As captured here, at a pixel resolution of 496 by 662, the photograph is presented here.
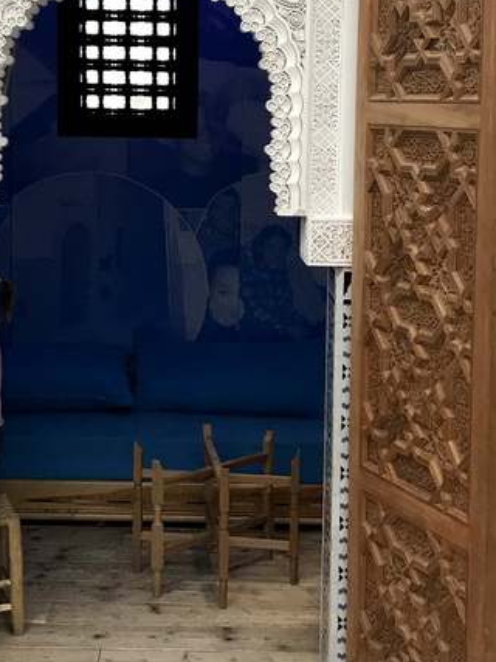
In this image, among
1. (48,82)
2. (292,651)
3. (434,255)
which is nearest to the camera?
(434,255)

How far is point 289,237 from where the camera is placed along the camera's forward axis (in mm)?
5557

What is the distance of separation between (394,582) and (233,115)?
2.83 meters

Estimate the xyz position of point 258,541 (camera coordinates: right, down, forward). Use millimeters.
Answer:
(29, 645, 4119)

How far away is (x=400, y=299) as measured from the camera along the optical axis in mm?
3092

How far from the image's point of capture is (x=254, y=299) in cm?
559

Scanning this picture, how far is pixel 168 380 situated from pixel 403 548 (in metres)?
2.04

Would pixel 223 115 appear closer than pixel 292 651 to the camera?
No

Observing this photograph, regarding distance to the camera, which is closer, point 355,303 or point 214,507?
point 355,303

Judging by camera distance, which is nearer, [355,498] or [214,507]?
[355,498]

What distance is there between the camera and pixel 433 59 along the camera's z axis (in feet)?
9.41

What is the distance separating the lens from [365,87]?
311 cm

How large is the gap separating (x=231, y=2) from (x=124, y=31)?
2490 millimetres

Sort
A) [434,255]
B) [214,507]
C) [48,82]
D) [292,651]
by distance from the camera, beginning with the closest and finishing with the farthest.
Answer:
[434,255] < [292,651] < [214,507] < [48,82]

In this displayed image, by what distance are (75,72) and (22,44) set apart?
25 cm

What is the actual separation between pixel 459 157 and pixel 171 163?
112 inches

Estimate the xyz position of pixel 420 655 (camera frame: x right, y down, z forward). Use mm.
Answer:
(390, 732, 3083)

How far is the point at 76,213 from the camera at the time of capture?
5549 mm

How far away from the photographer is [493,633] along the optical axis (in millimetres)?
2834

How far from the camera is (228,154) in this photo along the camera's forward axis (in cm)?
554

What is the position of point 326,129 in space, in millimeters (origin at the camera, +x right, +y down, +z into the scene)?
(191, -494, 3207)

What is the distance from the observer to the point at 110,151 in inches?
218

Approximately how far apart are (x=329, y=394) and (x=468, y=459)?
25.1 inches
